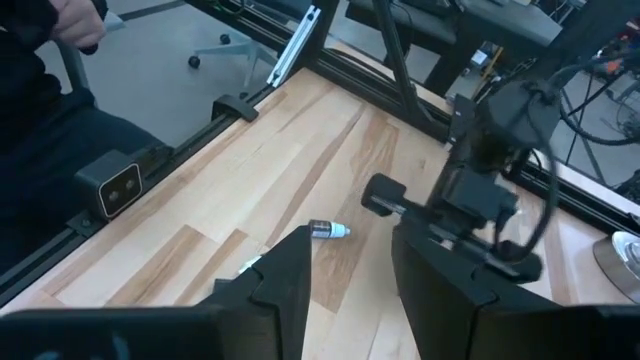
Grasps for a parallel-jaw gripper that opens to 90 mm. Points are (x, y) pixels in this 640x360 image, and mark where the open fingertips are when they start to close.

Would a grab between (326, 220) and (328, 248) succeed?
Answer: Yes

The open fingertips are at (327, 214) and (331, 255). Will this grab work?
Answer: Yes

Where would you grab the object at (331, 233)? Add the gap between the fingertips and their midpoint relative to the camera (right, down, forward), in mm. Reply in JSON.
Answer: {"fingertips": [[326, 257], [329, 212]], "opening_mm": 62, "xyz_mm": [9, 60, 375]}

